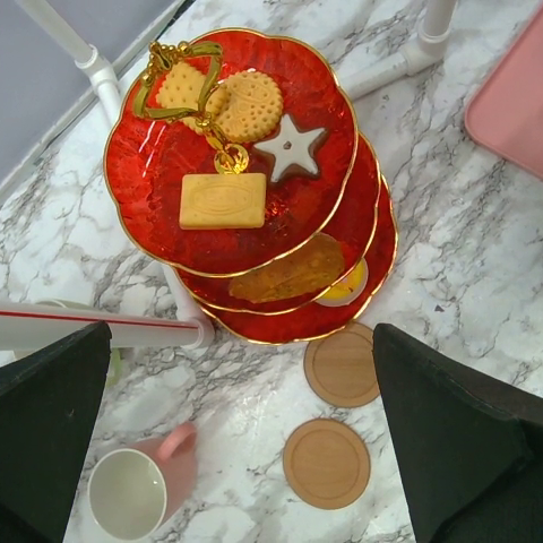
After rotating the photo 90 degrees clockwise, is the round cookie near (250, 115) lower or higher than the pink mug?
lower
If the pink mug tows the round cookie behind it, which way is the pair heading in the image, right or left?
left
After exchanging the positions of the pink mug and the round cookie, would the camera see the round cookie as the more distant of the two?
yes
Taking image rows numbered from the bottom, is the row of the pink mug minus the row of the round cookie negative or positive?
negative
